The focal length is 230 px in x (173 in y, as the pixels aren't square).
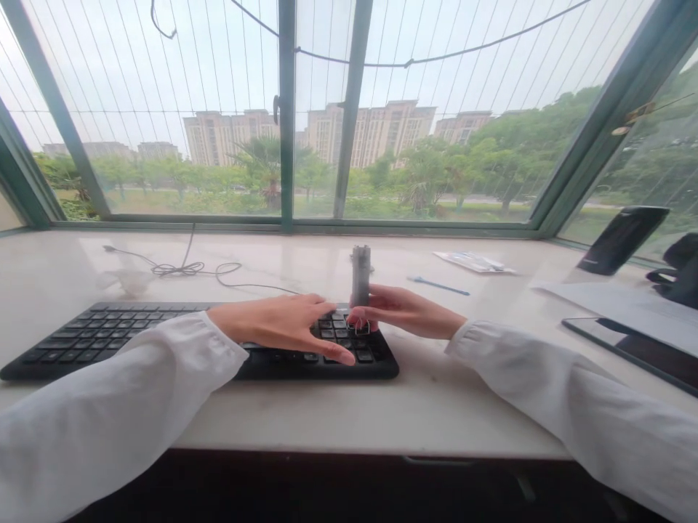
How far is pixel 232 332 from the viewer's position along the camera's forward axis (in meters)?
0.188

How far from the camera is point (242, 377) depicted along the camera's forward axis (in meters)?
0.221

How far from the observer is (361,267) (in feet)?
0.998

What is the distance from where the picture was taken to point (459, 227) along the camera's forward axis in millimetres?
946

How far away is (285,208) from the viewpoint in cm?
76.2

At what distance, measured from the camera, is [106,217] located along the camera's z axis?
2.324 feet

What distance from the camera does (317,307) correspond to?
0.914 ft

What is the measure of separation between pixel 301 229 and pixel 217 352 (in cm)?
70.9

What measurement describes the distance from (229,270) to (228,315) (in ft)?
1.050

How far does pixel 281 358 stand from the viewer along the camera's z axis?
0.250m

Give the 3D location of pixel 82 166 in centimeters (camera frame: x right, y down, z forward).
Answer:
(-89.8, -43.2, 58.8)

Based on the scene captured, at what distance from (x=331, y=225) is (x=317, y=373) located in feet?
2.248

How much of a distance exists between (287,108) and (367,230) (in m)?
0.549

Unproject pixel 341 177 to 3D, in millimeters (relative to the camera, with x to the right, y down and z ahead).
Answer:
(-28, -384, 790)

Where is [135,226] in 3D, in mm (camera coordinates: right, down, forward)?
(-790, -172, 693)

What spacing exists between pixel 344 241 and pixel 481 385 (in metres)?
0.635

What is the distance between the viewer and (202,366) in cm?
15.6
